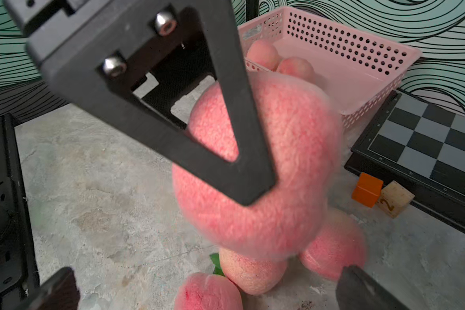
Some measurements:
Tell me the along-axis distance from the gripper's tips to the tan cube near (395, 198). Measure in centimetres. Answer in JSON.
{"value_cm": 22}
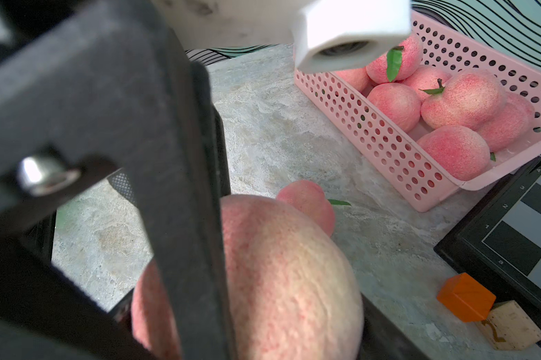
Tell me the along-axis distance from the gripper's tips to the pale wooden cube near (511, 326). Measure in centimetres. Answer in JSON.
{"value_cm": 7}
